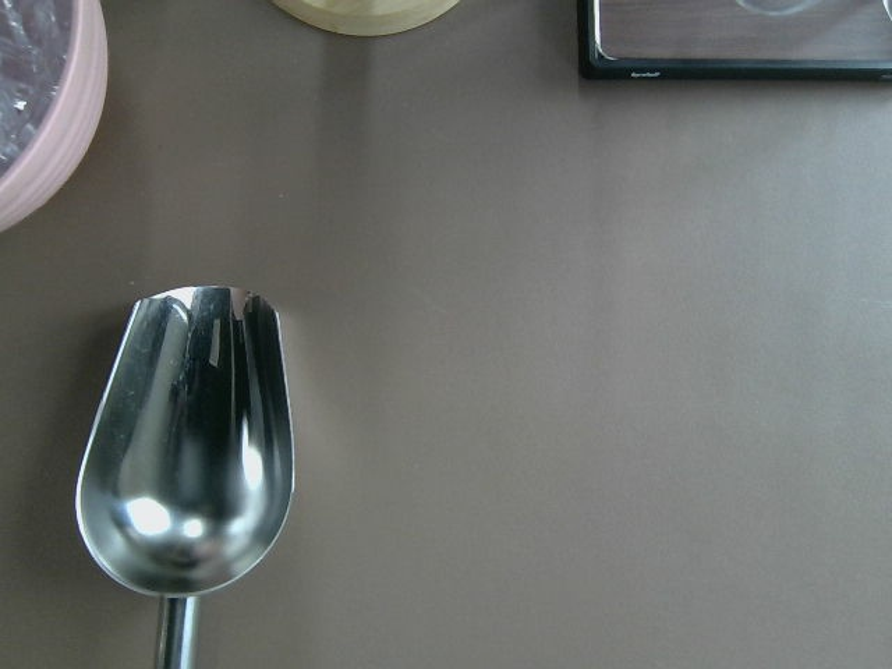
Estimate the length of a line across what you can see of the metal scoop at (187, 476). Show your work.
Real span ~ 14.7 cm
Edges: (153, 594), (242, 292)
Span in the image = sqrt((242 - 153)**2 + (594 - 292)**2) = 315 px
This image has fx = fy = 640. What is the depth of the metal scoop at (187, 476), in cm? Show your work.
Distance from the camera = focal length * real span / span in the image = 640 * 14.7 / 315 = 29.9 cm
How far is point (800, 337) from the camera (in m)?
0.365
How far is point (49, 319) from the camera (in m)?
0.330
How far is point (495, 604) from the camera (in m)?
0.347
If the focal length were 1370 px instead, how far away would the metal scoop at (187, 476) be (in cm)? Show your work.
Distance from the camera = focal length * real span / span in the image = 1370 * 14.7 / 315 = 63.9 cm
